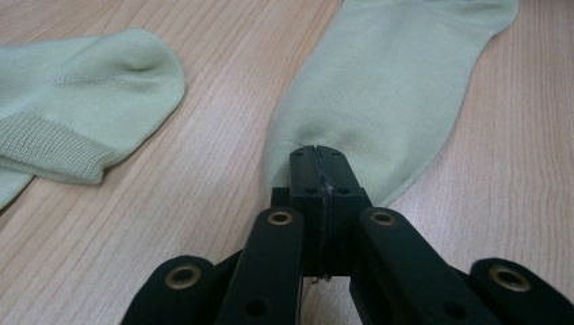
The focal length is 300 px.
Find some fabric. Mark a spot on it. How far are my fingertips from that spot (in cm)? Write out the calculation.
Where the fingertips would meet: at (312, 182), depth ≈ 11.4 cm
Fabric: at (379, 88), depth ≈ 13.8 cm
Forward = object depth − fingertip depth = 13.8 − 11.4 = 2.4 cm
Right of the fingertips ≈ 3.4 cm
Down from the fingertips ≈ -4.2 cm
Straight-line distance = √(forward² + right² + down²) = √(2.4² + 3.4² + (-4.2)²) = 5.9 cm
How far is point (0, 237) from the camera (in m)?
0.103
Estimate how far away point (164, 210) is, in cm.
10.9
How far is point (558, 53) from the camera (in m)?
0.155
